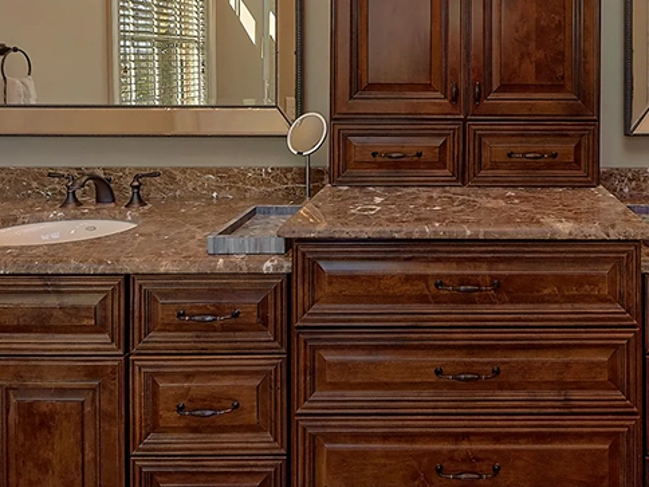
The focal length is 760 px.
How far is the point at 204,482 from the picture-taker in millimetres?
1902

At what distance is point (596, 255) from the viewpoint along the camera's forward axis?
1597mm

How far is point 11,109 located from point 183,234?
86 cm

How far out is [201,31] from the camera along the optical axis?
2377 millimetres

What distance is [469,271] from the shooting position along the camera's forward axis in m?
1.66

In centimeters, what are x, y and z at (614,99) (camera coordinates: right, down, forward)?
(91, -45, 222)

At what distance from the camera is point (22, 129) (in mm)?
2562

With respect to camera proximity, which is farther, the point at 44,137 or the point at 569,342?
the point at 44,137

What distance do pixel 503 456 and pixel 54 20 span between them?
1853mm

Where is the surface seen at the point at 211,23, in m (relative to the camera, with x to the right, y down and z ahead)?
(-0.33, -0.68, 2.36)

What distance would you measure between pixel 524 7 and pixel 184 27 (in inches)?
41.6

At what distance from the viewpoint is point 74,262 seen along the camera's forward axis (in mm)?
1858

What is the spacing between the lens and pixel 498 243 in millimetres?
1628

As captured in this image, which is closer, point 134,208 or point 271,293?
point 271,293

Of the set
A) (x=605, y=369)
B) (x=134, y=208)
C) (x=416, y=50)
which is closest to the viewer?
(x=605, y=369)

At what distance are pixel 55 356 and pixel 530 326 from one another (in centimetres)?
107

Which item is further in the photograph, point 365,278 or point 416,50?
point 416,50

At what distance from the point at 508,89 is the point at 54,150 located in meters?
1.48

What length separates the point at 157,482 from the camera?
1.93 m

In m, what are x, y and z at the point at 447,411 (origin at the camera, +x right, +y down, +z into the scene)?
(0.28, 0.36, 1.70)

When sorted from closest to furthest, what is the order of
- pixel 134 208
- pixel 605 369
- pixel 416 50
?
1. pixel 605 369
2. pixel 416 50
3. pixel 134 208

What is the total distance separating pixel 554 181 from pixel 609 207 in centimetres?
27

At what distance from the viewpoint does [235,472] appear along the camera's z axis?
1.88 m
